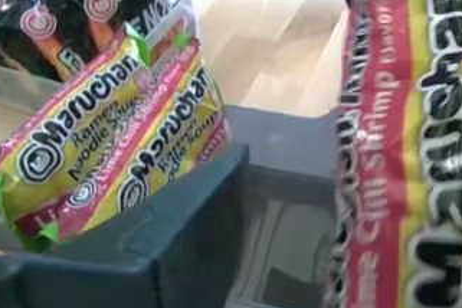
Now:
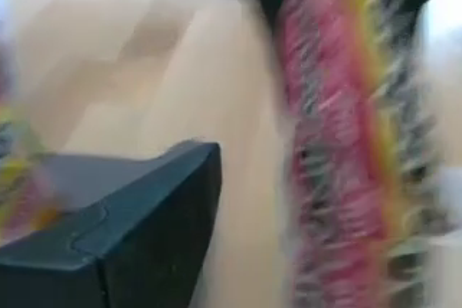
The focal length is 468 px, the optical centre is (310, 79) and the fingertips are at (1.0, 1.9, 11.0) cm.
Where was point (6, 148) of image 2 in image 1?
[203, 90]
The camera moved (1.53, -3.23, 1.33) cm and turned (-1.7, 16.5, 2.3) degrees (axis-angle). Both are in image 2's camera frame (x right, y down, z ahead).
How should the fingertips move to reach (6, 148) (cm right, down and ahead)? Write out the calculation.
In image 1: (203, 90)
Lens distortion: small
Without the rotation = (203, 90) rotated by (1.7, -16.5, -2.3) degrees = (47, 84)
Parallax in y = 84 − 148 = -64 px
Pixels from centre = 84 − 79 = 5 px
Depth = (focal length × move down − pixels from centre × move ahead) ÷ parallax = (468 × (-3.23) − 5 × 1.33) ÷ (-64) = (-1511.64 − 6.65) ÷ (-64) = -1518.29 ÷ (-64) = 23.7 cm
Right of the camera ≈ -15.6 cm
Down from the camera ≈ 3.6 cm
Offset = (right, down, depth) − fingertips = (-15.6, 3.6, 23.7) − (1.0, 1.9, 11.0) = (-16.6, 1.7, 12.7) cm
Would the fingertips close on that exact spot? no
